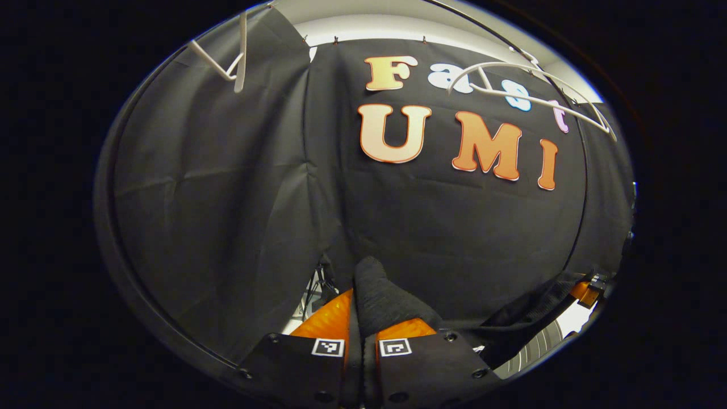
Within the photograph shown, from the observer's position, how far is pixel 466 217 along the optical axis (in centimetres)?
72.2

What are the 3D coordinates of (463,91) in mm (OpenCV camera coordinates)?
(465, -601, 567)

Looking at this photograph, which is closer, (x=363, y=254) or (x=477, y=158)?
(x=477, y=158)

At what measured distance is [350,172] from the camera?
0.875 metres

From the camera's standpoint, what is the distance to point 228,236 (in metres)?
0.486

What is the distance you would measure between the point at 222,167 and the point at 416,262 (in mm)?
966

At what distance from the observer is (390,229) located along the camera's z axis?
2.925ft

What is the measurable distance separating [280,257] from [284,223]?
0.187m

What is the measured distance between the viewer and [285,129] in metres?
0.676

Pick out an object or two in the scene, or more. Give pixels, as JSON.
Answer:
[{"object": "hanger", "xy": [534, 91]}, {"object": "garment", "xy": [380, 295]}]

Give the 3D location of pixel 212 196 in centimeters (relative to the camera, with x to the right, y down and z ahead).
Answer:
(-43.8, -3.6, 39.8)

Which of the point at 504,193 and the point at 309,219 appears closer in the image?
the point at 504,193

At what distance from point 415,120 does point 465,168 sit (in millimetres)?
319

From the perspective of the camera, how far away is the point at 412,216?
82.8 cm

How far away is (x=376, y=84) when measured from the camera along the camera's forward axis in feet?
2.233

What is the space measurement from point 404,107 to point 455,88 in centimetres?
28.5

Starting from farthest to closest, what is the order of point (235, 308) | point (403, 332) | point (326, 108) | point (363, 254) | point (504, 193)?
point (363, 254) → point (326, 108) → point (504, 193) → point (235, 308) → point (403, 332)

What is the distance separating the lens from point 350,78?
2.312 feet
